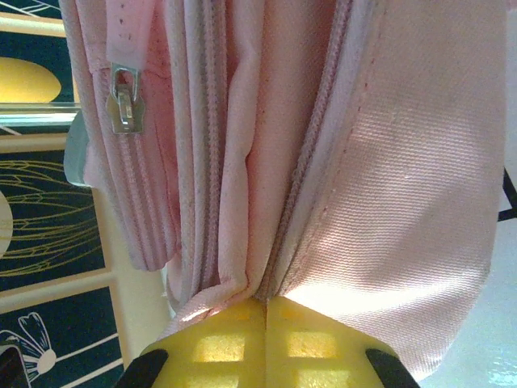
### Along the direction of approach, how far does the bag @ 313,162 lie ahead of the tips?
0.018 metres.

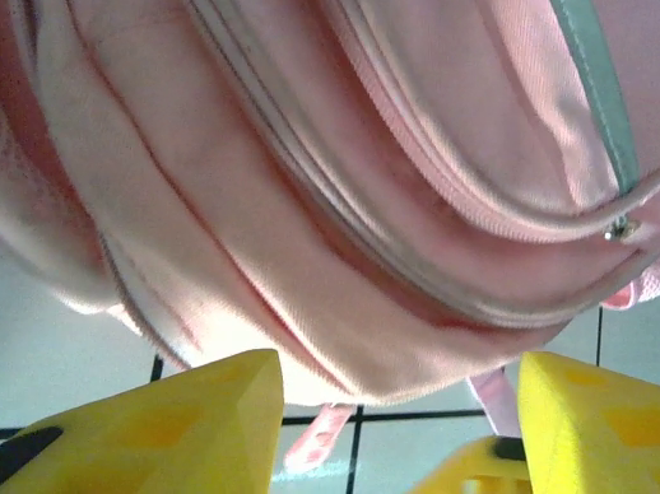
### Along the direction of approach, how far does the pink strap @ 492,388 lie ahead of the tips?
0.150 metres.

